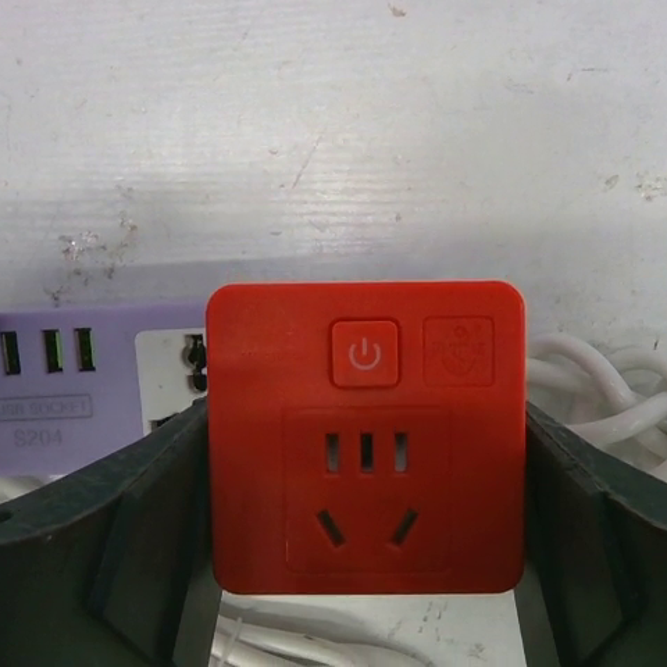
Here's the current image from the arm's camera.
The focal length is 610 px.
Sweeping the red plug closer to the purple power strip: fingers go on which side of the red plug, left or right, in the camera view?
right
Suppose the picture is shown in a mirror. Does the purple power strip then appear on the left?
no
